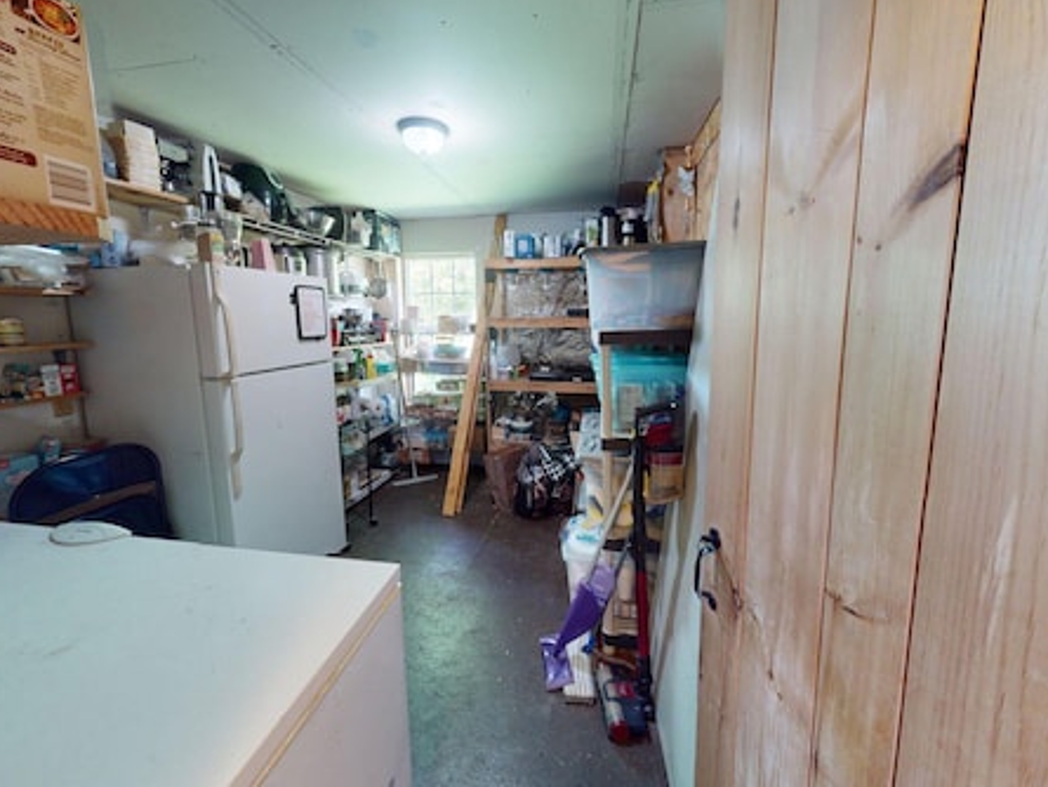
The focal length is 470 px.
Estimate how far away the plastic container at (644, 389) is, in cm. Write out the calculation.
Endpoints: (593, 369), (687, 369)
True span: about 29.7 cm
Apparent span = 687 - 593 = 94 px
Depth = focal length * true span / apparent span = 470 * 29.7 / 94 = 148.5 cm
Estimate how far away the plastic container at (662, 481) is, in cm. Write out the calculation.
Endpoints: (665, 451), (665, 503)
True span: about 14.8 cm
Apparent span = 503 - 451 = 52 px
Depth = focal length * true span / apparent span = 470 * 14.8 / 52 = 133.8 cm
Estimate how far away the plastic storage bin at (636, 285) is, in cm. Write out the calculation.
Endpoints: (586, 291), (699, 291)
True span: about 34.2 cm
Apparent span = 699 - 586 = 113 px
Depth = focal length * true span / apparent span = 470 * 34.2 / 113 = 142.2 cm
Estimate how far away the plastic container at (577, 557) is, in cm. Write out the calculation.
Endpoints: (574, 516), (570, 601)
True span: about 34.3 cm
Apparent span = sqrt((574 - 570)^2 + (601 - 516)^2) = 85 px
Depth = focal length * true span / apparent span = 470 * 34.3 / 85 = 189.7 cm
